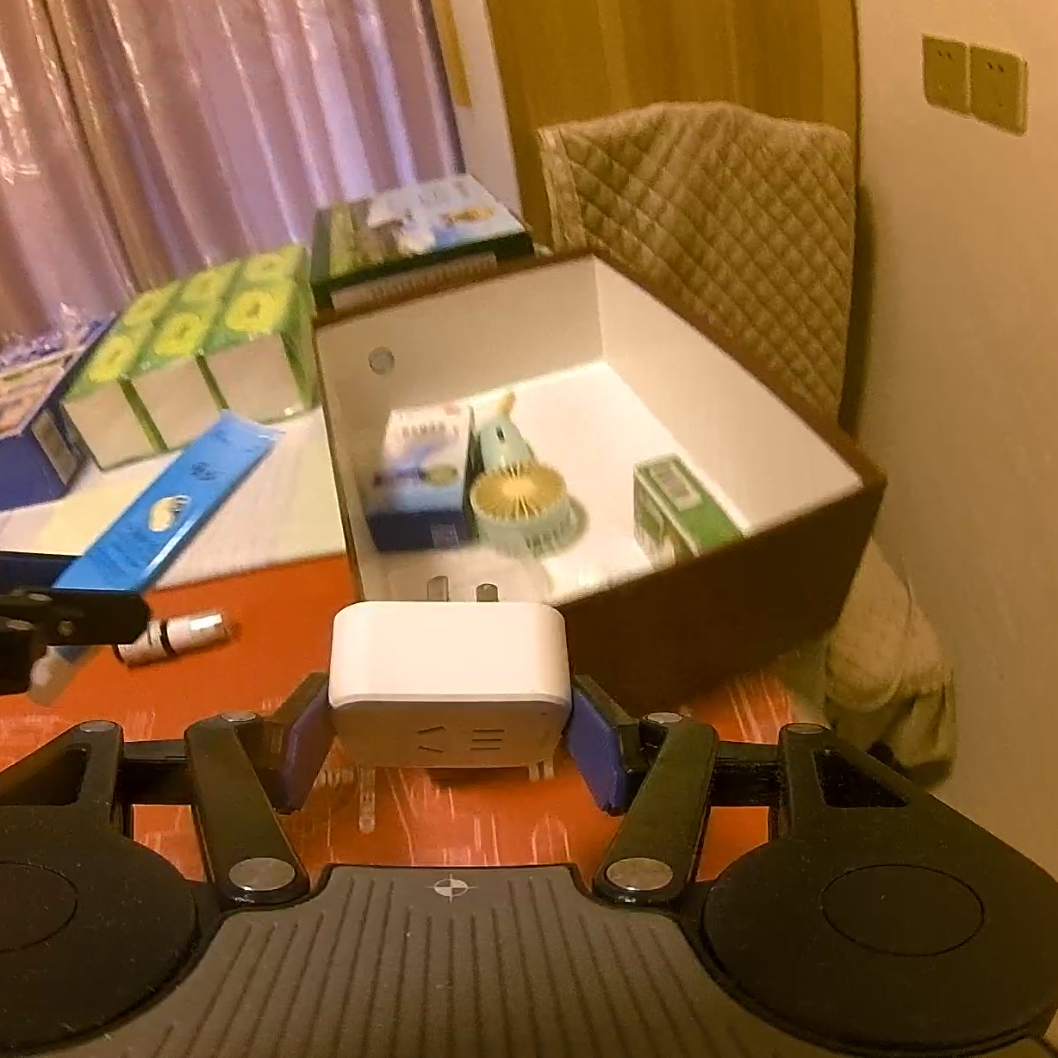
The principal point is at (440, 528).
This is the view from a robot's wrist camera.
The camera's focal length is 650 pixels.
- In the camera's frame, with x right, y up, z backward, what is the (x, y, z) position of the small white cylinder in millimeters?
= (-180, -66, -403)
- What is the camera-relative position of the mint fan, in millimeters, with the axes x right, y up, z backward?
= (48, 22, -404)
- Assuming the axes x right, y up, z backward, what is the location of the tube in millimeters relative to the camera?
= (-105, 10, -224)
